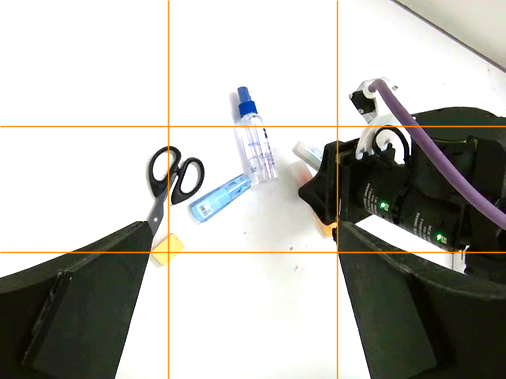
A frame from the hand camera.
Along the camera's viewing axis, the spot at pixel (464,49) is 652 mm out.
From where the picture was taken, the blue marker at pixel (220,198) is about 369 mm away.
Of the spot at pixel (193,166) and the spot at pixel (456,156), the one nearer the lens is the spot at pixel (456,156).
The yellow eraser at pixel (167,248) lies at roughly 339 mm from the camera.
